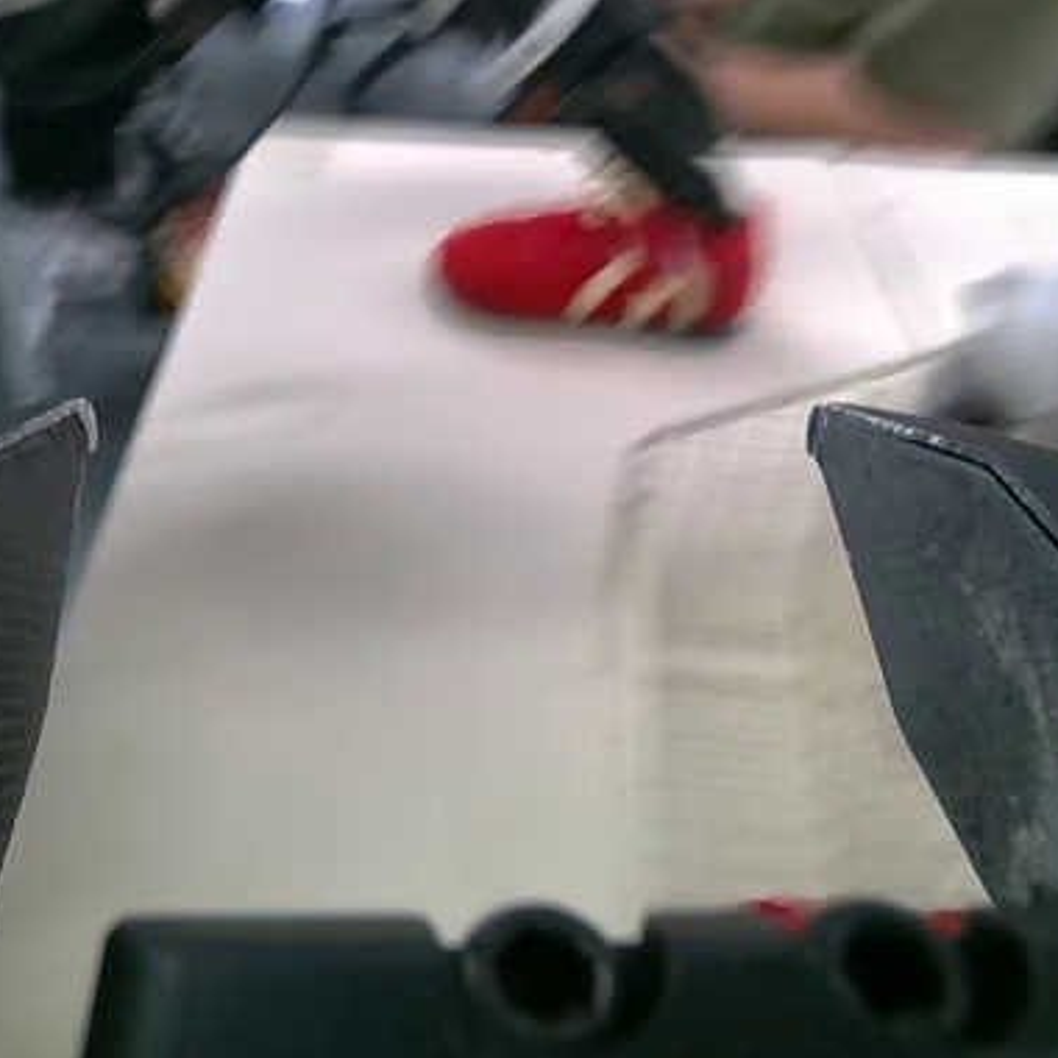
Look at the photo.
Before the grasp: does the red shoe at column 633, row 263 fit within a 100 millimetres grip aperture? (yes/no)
Yes.
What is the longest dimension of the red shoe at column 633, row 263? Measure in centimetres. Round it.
About 15 centimetres.
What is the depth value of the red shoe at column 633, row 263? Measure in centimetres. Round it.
About 49 centimetres.
